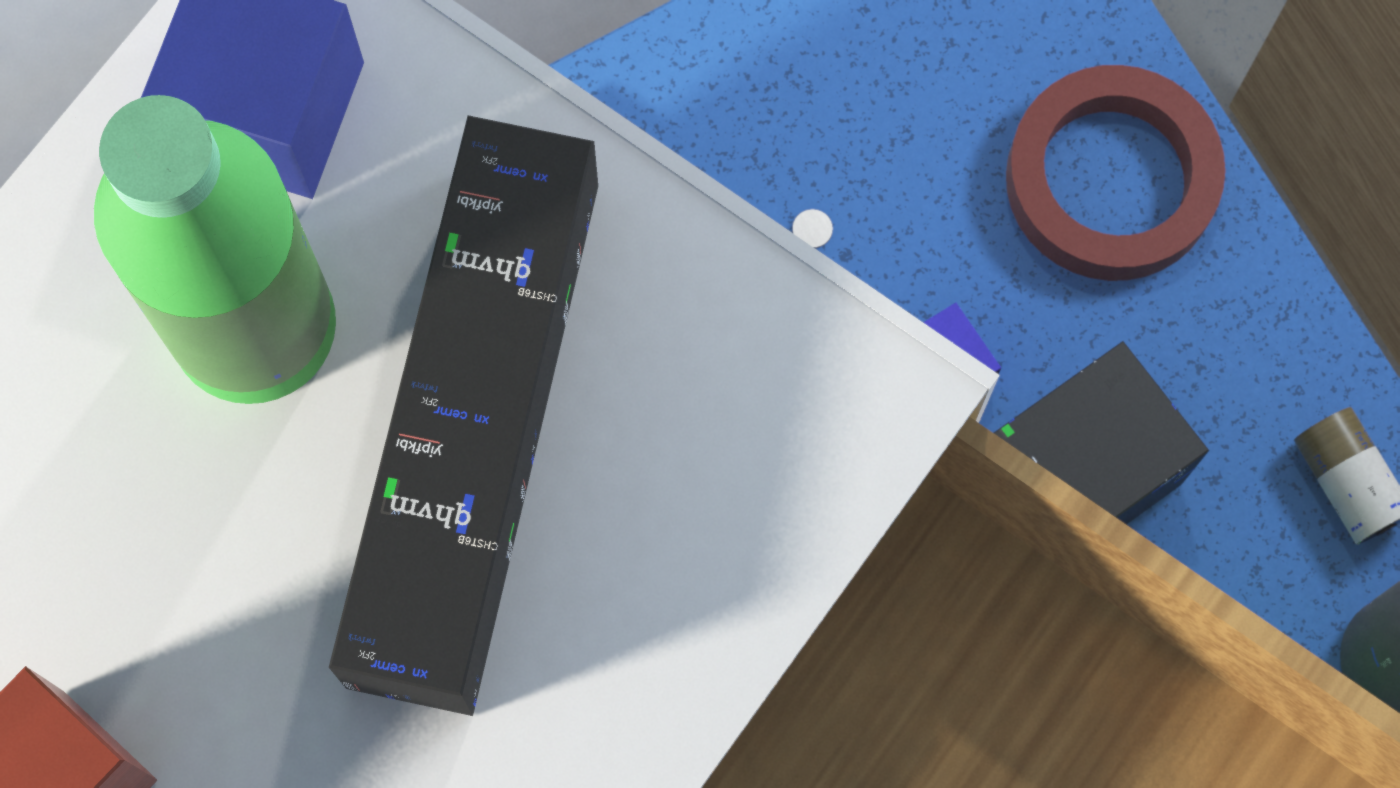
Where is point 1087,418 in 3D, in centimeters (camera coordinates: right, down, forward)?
(18.6, 1.2, 128.2)

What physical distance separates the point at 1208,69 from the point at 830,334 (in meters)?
1.598

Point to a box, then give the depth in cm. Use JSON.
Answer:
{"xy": [467, 417], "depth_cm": 81.5}

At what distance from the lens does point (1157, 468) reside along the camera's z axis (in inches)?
50.23

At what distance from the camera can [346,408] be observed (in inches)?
33.93

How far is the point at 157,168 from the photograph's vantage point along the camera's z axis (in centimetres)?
70.8

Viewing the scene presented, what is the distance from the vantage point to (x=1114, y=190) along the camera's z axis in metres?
1.391

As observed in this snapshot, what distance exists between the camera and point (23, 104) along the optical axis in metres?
1.416

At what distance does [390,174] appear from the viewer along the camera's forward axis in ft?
2.894

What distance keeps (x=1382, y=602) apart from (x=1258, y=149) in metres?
1.165

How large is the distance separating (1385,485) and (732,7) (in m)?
0.418

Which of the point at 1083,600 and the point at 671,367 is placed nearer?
the point at 671,367

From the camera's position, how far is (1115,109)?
1.398 m

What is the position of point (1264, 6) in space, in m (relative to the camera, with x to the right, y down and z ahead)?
(0.508, -0.348, 2.405)

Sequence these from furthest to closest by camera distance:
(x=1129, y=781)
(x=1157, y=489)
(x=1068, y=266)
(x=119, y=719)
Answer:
(x=1068, y=266), (x=1157, y=489), (x=1129, y=781), (x=119, y=719)

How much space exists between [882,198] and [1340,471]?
27.1cm

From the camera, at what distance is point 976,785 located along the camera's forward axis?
924 mm

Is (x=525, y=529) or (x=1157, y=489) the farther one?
(x=1157, y=489)
